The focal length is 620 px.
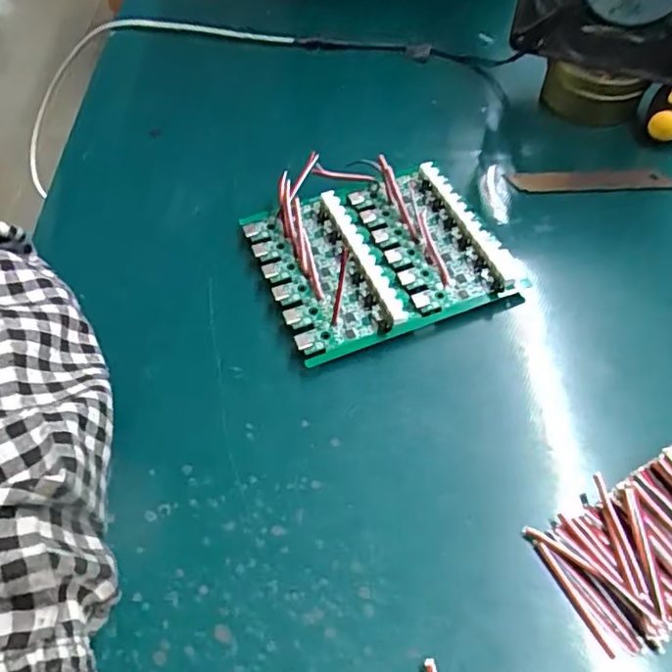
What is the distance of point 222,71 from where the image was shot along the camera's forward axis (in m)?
0.458

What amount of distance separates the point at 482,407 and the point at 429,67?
269 mm

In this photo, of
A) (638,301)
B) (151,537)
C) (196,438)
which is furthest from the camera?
(638,301)

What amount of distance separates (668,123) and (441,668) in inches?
12.69

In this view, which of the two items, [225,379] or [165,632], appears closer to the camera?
[165,632]

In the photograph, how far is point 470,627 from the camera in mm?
234

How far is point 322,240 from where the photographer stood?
0.332 meters

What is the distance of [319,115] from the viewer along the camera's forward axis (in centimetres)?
47.2

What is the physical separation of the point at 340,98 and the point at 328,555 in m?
0.343

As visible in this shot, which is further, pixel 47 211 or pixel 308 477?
pixel 47 211

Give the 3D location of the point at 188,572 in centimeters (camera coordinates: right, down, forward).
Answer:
(-5.9, 9.5, 24.7)

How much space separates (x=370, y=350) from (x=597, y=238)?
14.5cm

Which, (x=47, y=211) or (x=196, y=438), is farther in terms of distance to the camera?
(x=47, y=211)

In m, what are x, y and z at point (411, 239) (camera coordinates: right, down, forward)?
(0.041, -0.052, 0.331)

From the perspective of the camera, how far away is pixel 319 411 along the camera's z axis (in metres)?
0.286

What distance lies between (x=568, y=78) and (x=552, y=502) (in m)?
0.269

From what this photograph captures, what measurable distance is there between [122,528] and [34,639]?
0.264ft

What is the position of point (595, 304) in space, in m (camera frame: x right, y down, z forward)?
(0.134, -0.016, 0.319)

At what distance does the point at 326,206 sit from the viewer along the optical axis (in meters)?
0.341

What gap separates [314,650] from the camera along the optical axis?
231 mm

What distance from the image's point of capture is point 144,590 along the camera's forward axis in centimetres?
24.3

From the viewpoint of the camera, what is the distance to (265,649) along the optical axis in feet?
0.760

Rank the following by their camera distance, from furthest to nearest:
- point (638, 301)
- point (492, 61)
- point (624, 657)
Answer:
point (492, 61) > point (638, 301) > point (624, 657)
